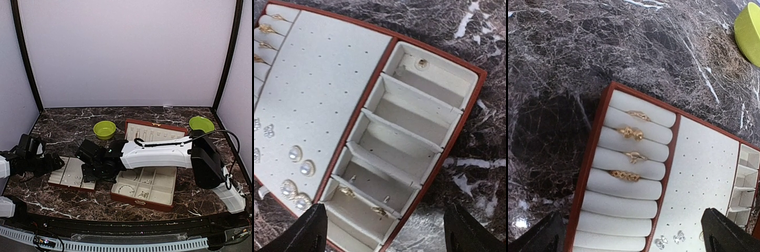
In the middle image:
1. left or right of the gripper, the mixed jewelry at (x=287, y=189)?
I'd say left.
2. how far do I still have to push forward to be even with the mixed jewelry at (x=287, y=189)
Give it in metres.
0.029m more.
